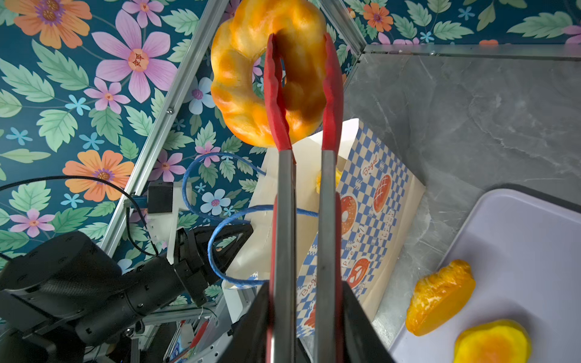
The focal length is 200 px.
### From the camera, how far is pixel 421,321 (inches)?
around 12.3 inches

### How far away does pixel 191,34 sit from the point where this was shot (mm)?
around 437 millimetres

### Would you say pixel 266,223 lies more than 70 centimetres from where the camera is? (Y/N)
N

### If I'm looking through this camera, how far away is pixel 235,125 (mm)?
around 138 millimetres

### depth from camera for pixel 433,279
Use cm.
around 31.1 centimetres

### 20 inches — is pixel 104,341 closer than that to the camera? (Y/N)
Y

